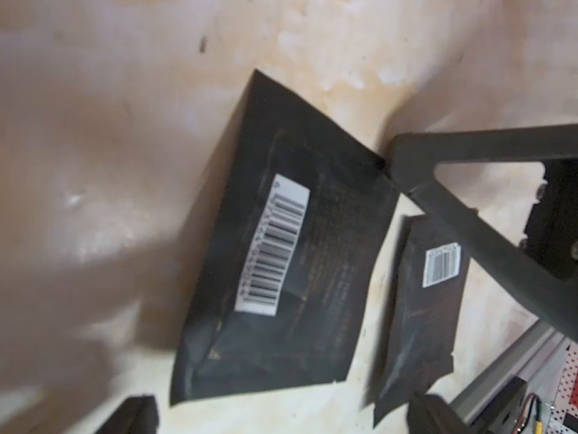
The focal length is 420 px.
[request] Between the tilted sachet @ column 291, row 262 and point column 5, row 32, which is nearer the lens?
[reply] Point column 5, row 32
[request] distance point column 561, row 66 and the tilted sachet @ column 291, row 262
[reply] 242 mm
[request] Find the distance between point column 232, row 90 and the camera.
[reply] 103 mm
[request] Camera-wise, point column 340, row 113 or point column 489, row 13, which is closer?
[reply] Point column 340, row 113
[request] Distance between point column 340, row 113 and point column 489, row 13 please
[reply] 100 mm
